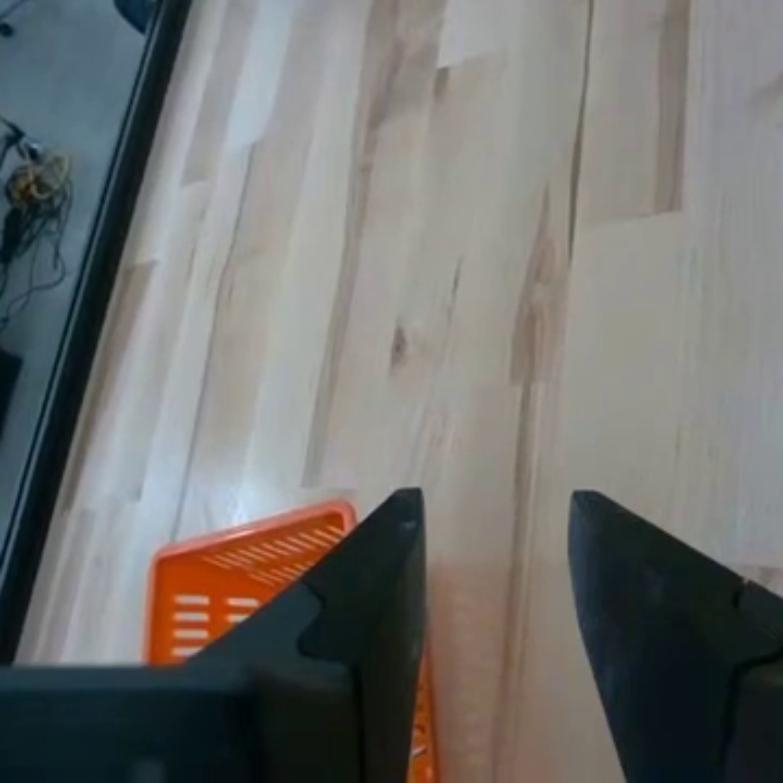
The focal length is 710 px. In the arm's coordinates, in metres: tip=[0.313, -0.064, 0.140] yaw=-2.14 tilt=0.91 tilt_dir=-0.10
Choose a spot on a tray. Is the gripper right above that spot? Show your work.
Tray: pixel (231, 592)
Where the gripper would land: (698, 620)
Error right in the image ~ -0.193 m
Error up in the image ~ 0.024 m
Image right, in the arm's axes = (cos(yaw), sin(yaw)) = (cos(-2.14), sin(-2.14)) = (-0.539, -0.842)
Image up, in the arm's axes = (-sin(yaw), cos(yaw)) = (0.842, -0.539)
Move = error right * image right + error up * image up = -0.193 * (-0.539, -0.842) + 0.024 * (0.842, -0.539) = (0.124, 0.150) m
Goal = tip + move = (0.313, -0.064) + (0.124, 0.150) = (0.437, 0.086) m
Length of the move = sqrt(0.124**2 + 0.150**2) = 0.195 m
Lined up (within 0.02 m)? 0.195 >= 0.02, so no
